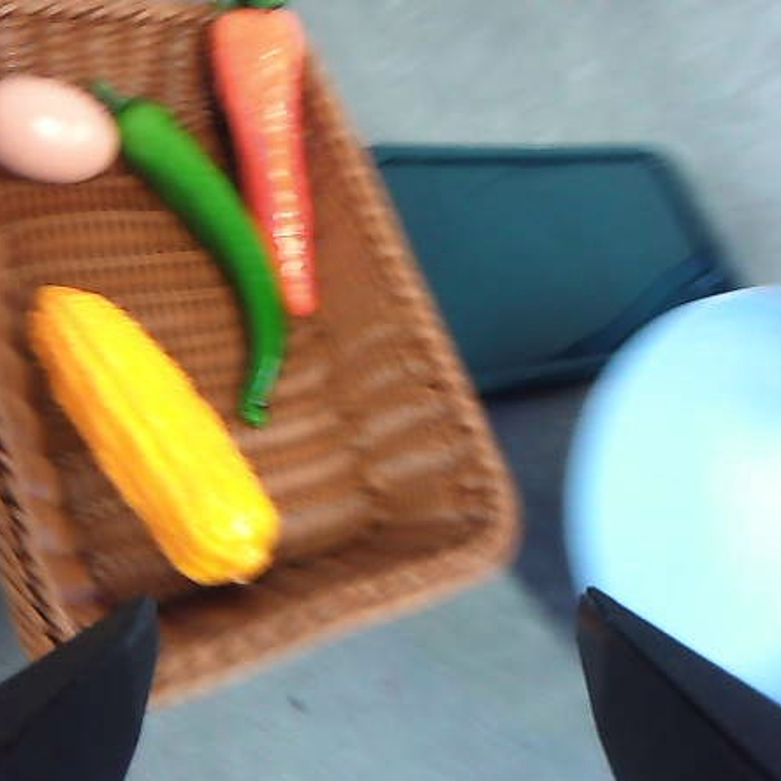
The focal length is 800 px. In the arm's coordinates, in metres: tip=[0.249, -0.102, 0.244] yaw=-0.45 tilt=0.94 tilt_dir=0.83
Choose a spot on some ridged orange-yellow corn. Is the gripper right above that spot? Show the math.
Ridged orange-yellow corn: at (155, 435)
Where the gripper would land: (163, 778)
Gap right in the image ≈ -0.026 m
Gap up in the image ≈ 0.109 m
Image right, in the arm's axes = (cos(yaw), sin(yaw)) = (cos(-0.45), sin(-0.45)) = (0.900, -0.435)
Image up, in the arm's axes = (-sin(yaw), cos(yaw)) = (0.435, 0.900)
Move = gap right × image right + gap up × image up = -0.026 × (0.900, -0.435) + 0.109 × (0.435, 0.900) = (0.024, 0.109) m
New position = tip + move = (0.249, -0.102) + (0.024, 0.109) = (0.273, 0.007) m
Distance to move = √(0.024² + 0.109²) = 0.112 m
Lined up (within 0.02 m)? 0.112 ≥ 0.02, so no
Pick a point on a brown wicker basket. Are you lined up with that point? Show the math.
Brown wicker basket: at (419, 442)
Where the gripper would land: (163, 778)
Gap right in the image ≈ 0.090 m
Gap up in the image ≈ 0.137 m
Image right, in the arm's axes = (cos(yaw), sin(yaw)) = (cos(-0.45), sin(-0.45)) = (0.900, -0.435)
Image up, in the arm's axes = (-sin(yaw), cos(yaw)) = (0.435, 0.900)
Move = gap right × image right + gap up × image up = 0.090 × (0.900, -0.435) + 0.137 × (0.435, 0.900) = (0.141, 0.084) m
New position = tip + move = (0.249, -0.102) + (0.141, 0.084) = (0.390, -0.018) m
Distance to move = √(0.141² + 0.084²) = 0.164 m
Lined up (within 0.02 m)? 0.164 ≥ 0.02, so no
